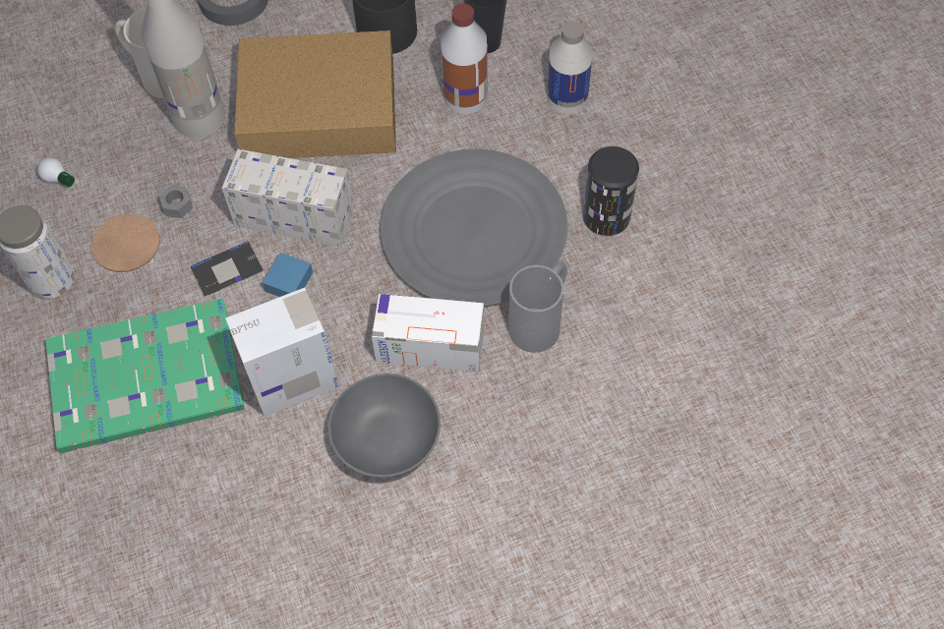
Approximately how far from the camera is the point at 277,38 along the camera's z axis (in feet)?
5.795

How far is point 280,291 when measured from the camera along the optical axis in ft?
5.296

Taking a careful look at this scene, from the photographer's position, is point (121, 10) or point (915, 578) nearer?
point (915, 578)

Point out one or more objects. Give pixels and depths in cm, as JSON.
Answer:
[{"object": "bulb", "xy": [54, 172], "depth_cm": 170.3}, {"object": "bowl", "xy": [384, 425], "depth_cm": 153.4}]

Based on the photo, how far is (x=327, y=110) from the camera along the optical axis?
66.98 inches

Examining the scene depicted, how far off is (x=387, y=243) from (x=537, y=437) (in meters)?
0.341

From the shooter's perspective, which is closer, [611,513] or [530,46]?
[611,513]

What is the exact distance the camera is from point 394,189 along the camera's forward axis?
1.691 meters

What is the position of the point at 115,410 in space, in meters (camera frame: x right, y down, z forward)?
(-0.449, 0.121, 1.537)

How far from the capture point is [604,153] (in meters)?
1.586

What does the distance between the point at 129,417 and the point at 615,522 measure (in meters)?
0.618

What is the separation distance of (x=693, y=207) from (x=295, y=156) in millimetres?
566

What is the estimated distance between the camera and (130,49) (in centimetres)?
173.0

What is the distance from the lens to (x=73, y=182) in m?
1.713

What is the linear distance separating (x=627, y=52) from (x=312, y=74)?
0.472m

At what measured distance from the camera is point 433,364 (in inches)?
61.68

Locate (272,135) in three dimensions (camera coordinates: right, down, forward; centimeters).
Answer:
(-27.6, -24.9, 169.2)

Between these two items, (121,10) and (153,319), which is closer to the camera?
(153,319)
